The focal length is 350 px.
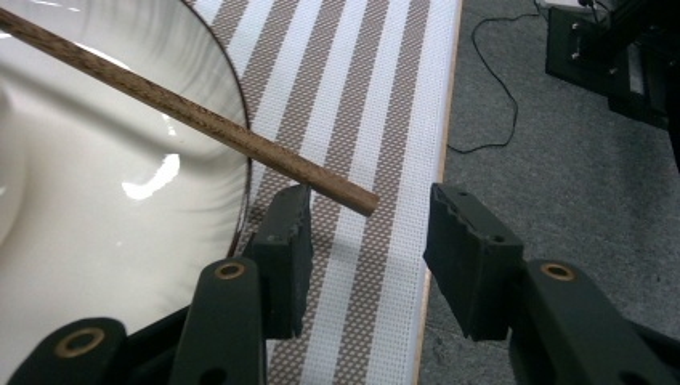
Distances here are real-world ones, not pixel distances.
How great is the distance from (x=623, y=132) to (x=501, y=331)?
1347mm

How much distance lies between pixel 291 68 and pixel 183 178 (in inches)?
2.88

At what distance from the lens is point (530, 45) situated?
114.0cm

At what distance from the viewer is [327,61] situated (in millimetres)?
168

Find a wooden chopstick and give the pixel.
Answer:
[183, 113]

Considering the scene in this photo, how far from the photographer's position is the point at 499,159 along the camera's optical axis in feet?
3.162

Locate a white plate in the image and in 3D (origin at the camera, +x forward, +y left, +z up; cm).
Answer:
(98, 199), at (12.0, 8.3, -0.3)

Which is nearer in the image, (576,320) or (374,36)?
(576,320)

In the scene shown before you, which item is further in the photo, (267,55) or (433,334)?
(433,334)

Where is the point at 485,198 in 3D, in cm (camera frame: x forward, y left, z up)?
(91.4, -38.4, -1.7)

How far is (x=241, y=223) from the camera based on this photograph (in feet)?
0.331

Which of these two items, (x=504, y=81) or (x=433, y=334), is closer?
(x=433, y=334)

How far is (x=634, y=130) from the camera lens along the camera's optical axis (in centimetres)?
110.1

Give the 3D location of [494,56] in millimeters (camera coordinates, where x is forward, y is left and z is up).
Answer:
(1092, -491, 424)

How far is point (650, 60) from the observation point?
1.216 metres

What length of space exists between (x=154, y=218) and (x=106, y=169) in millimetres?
26

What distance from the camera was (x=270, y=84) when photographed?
0.518 feet

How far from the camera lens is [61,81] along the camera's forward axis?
0.429 ft

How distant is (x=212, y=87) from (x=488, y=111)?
1026 mm
